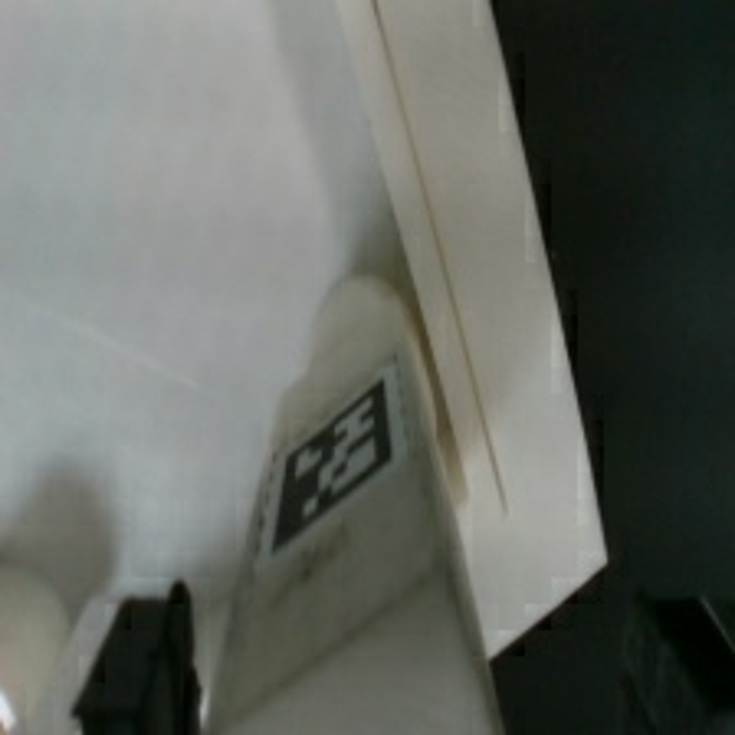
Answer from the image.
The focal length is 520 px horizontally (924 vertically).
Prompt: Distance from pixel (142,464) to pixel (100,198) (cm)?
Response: 4.3

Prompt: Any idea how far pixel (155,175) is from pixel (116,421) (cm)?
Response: 4.2

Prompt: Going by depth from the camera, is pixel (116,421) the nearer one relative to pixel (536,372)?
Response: Nope

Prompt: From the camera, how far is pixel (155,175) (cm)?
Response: 13.6

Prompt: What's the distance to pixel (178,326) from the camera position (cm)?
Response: 14.3

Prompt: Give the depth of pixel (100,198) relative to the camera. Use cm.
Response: 13.6

